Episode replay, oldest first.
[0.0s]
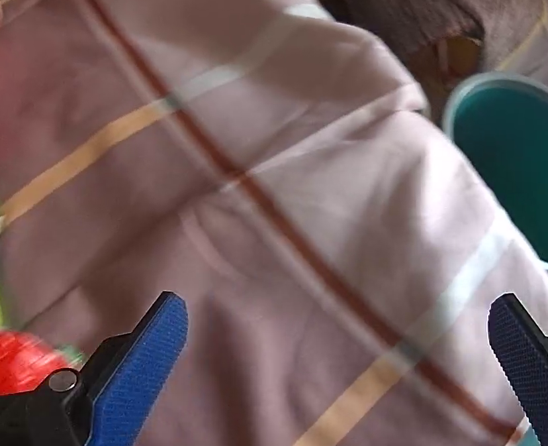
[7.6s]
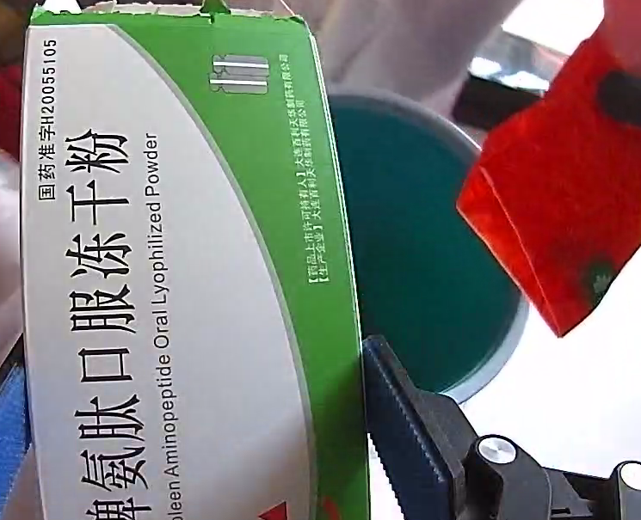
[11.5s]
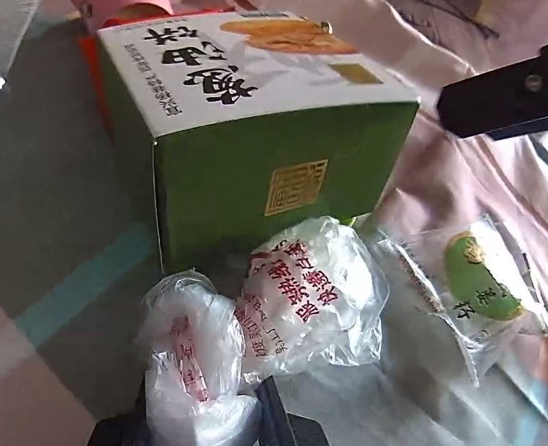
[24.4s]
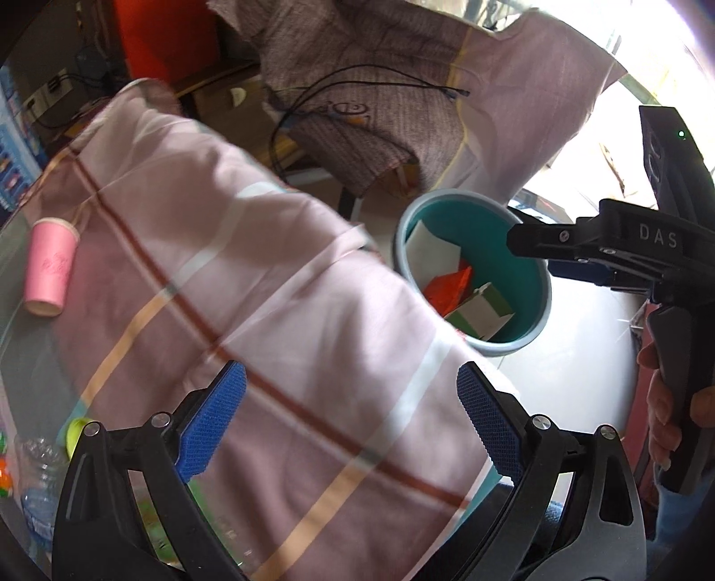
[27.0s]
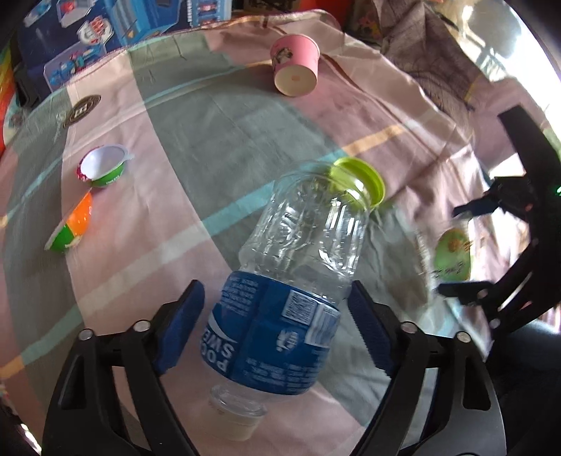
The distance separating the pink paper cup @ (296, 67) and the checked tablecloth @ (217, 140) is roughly 13 cm.
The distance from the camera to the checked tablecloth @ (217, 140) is 19 cm.
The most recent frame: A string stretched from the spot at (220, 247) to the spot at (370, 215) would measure 13 cm.
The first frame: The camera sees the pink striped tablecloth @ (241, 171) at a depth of 21 cm.
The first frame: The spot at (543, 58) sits 46 cm from the camera.
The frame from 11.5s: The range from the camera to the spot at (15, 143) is 17 cm.
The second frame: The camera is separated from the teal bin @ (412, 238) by 47 cm.
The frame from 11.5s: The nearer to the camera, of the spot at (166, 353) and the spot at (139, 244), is the spot at (166, 353).
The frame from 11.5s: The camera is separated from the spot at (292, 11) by 34 cm.
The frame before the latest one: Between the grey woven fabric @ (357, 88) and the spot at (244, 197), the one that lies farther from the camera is the grey woven fabric @ (357, 88).
